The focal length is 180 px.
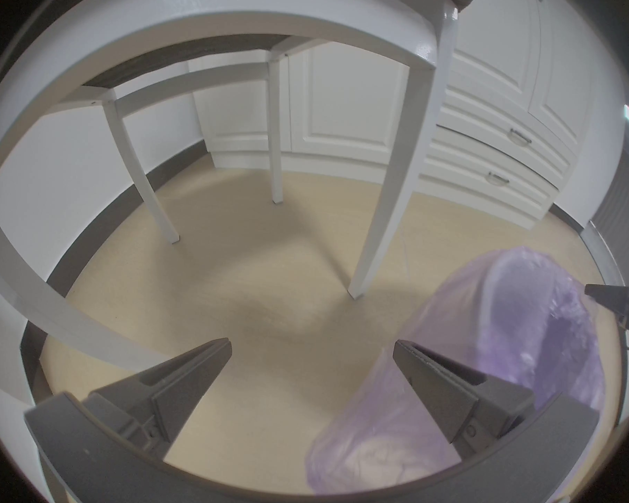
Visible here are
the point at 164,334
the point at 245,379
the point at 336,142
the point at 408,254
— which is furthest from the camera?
the point at 336,142

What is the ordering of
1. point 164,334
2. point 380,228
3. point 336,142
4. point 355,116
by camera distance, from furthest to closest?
1. point 336,142
2. point 355,116
3. point 164,334
4. point 380,228

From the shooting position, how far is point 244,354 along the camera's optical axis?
26.5 centimetres

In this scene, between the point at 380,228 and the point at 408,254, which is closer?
the point at 380,228

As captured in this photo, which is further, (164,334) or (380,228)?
(164,334)

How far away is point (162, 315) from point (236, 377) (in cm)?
21.1

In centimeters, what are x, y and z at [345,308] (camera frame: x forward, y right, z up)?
(32.9, 5.9, -10.7)

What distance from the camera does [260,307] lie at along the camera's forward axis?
0.322m

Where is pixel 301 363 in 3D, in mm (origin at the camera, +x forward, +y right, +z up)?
(262, -20, -181)

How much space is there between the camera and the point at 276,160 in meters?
0.438

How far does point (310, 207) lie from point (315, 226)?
9.3 cm

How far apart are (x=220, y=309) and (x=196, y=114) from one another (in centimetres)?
99.6

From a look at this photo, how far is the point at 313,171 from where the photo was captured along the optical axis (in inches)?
26.88

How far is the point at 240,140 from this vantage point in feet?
2.005

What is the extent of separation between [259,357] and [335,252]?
0.893ft

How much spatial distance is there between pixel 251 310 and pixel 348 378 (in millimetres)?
209

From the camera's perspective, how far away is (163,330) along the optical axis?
27.2 centimetres

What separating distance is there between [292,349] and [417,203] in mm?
615

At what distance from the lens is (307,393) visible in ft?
0.757

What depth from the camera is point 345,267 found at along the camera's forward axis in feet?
1.286

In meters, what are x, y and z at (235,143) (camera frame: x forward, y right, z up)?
(0.624, -0.316, 0.437)

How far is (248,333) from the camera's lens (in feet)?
0.948

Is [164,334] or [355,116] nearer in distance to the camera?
[164,334]
